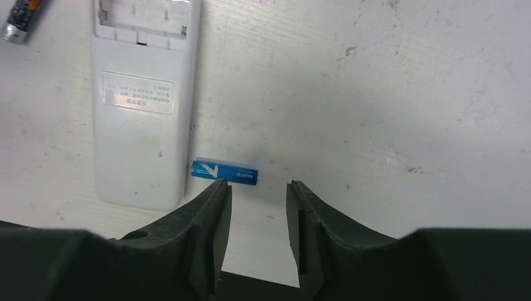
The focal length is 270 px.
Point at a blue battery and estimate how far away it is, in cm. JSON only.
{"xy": [207, 169], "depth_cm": 17.6}
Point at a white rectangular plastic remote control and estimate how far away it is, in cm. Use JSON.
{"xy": [144, 29], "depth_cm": 15.2}
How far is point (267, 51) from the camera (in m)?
0.158
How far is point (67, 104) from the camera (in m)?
0.167
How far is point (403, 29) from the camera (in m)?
0.154
